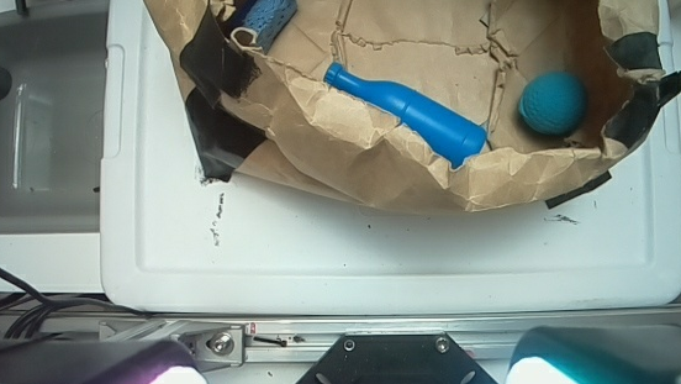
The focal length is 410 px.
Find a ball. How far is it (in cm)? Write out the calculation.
Location: (552, 103)
Edge pixels: (518, 104), (585, 104)
Size in the image = 585 - 518 = 67 px
Real size ≈ 4.0 cm
Distance = focal length × real size / size in the image = 410 × 4.0 / 67 = 24.5 cm
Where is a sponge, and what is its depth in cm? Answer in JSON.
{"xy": [265, 3], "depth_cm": 25.9}
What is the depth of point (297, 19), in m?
0.282
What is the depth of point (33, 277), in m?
0.277
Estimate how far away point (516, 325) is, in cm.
27.0
